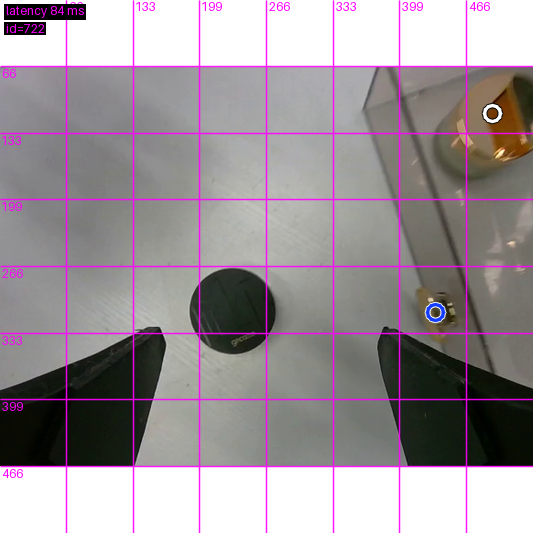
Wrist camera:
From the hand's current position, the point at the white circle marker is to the right.
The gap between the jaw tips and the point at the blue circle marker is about 13.9 centimeters.
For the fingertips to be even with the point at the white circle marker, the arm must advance 14.6 centimeters.
